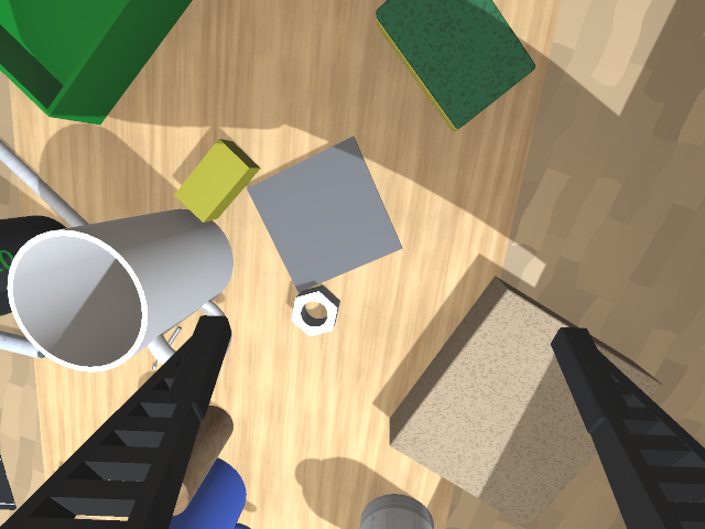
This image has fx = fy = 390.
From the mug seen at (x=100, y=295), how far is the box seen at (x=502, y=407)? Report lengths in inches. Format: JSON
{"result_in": 11.3}
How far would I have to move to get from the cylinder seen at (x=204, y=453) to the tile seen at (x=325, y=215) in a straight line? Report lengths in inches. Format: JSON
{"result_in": 7.9}
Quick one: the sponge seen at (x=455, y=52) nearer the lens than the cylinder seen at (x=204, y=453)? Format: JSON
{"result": true}
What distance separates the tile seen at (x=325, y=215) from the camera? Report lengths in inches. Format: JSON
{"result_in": 11.1}
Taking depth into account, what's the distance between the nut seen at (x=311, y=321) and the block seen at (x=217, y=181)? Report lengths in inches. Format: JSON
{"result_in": 4.8}
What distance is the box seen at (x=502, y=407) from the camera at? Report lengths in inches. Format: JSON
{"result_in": 10.8}
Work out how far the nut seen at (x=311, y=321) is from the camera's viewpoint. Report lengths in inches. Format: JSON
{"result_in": 11.9}
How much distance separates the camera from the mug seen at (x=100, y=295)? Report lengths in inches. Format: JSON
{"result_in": 10.3}
